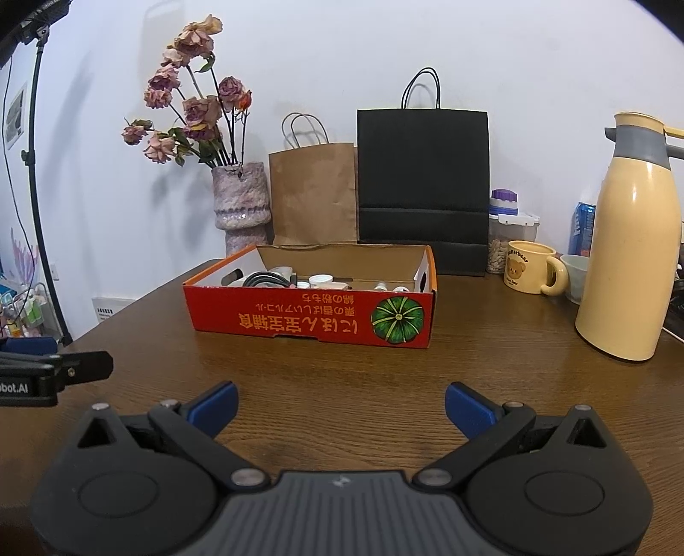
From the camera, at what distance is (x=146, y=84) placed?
26.34 inches

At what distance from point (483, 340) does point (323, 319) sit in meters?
0.202

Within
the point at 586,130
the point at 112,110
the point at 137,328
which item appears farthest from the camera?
the point at 112,110

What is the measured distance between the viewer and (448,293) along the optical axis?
1.691 feet

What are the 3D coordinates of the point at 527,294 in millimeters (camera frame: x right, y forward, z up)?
(329, 499, 27)

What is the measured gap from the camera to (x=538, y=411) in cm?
24.6

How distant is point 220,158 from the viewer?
0.619 metres

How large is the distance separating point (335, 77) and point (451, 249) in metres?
0.478

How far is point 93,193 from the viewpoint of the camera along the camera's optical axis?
875 millimetres

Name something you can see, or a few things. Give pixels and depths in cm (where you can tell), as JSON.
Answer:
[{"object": "yellow bear mug", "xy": [528, 274], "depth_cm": 49.1}, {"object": "tall cream thermos", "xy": [632, 274]}, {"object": "red cardboard box", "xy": [312, 314], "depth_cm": 37.2}]

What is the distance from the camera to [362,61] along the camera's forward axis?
563mm

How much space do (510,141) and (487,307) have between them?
41.6cm

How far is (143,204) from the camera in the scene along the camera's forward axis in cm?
84.5

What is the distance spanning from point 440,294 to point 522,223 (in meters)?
0.234

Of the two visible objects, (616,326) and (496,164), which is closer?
(616,326)

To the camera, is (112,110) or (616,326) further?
(112,110)

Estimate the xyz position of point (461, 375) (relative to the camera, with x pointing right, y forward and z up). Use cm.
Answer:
(12.3, 31.1, -7.0)

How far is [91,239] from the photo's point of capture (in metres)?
0.963
